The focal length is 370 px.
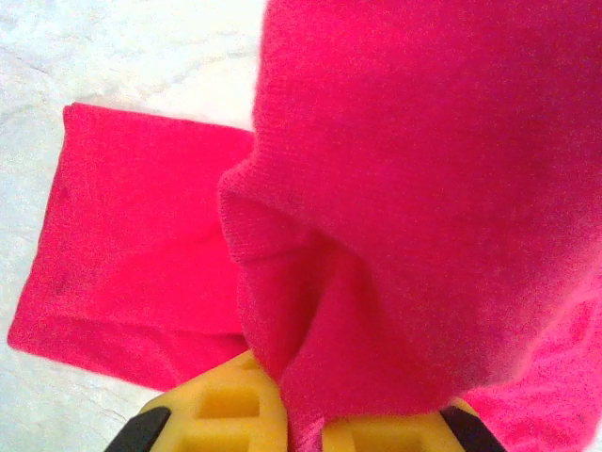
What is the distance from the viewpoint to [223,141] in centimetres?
24.1

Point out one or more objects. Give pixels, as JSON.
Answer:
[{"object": "inside-out t-shirt", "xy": [423, 188]}]

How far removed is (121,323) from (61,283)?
0.174ft

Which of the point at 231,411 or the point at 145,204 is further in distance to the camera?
the point at 145,204

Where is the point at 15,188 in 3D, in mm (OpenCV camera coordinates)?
(-204, -28, 265)

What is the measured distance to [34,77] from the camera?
26.0 cm

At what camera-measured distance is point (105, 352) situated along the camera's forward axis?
25.5cm

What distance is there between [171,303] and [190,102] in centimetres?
13.4

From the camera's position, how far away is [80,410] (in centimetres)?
26.3

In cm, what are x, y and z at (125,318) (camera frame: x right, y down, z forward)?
(-11.4, 6.1, 24.5)

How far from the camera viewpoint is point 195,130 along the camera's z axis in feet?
0.80

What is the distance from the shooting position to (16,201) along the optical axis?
26.6 centimetres

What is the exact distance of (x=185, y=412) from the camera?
0.203 feet

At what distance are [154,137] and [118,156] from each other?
0.03m

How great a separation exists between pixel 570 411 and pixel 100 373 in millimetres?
295

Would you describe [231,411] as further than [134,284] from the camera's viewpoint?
No

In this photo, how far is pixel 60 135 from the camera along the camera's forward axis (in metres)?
0.26
